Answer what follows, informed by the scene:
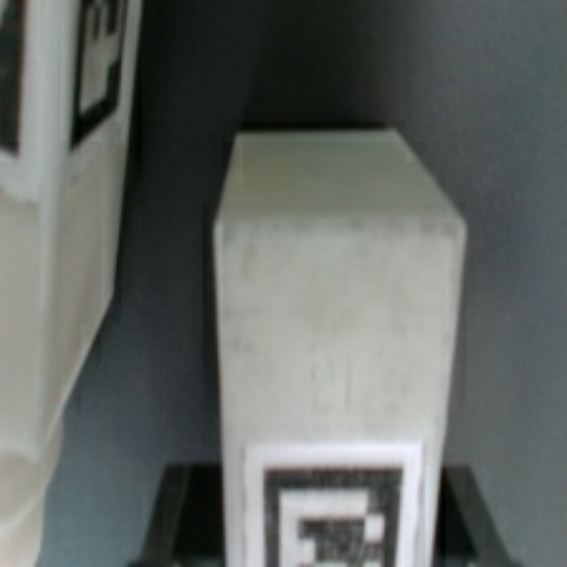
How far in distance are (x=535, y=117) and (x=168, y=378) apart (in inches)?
4.18

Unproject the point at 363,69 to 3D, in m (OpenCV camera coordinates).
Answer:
(0.019, -0.029, 0.100)

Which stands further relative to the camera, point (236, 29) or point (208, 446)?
point (208, 446)

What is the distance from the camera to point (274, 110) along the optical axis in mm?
101

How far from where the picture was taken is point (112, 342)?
110 millimetres

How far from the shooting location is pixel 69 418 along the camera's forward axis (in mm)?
113

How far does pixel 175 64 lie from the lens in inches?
3.83

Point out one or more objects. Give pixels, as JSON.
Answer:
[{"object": "small white stubby plastic leg", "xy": [337, 305]}]

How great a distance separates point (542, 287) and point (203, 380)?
98 millimetres

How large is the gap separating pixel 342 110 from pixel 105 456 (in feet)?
0.284

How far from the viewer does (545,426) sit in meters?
0.125

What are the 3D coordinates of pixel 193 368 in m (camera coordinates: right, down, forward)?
(-0.027, 0.014, 0.113)

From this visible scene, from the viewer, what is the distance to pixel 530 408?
0.403ft

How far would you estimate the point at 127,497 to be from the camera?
11.9 centimetres

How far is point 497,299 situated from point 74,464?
12.4cm

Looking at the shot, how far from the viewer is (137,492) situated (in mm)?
119
